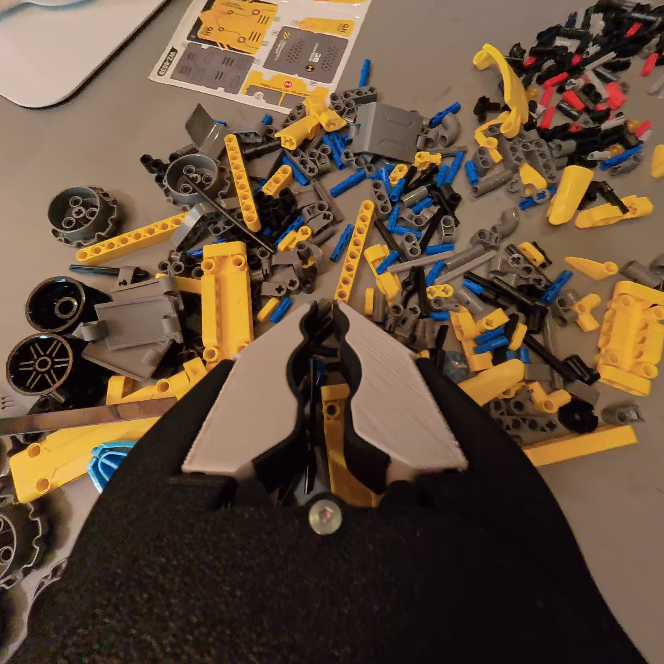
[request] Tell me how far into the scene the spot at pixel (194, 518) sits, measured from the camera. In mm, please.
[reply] around 54 mm
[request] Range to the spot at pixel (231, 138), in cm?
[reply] around 18 cm
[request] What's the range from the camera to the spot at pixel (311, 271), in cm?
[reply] around 16 cm
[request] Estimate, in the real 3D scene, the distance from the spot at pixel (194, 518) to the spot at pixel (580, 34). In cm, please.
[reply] around 33 cm
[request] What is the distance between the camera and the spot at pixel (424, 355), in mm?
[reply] around 148 mm
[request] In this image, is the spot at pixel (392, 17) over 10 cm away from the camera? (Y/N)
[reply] Y
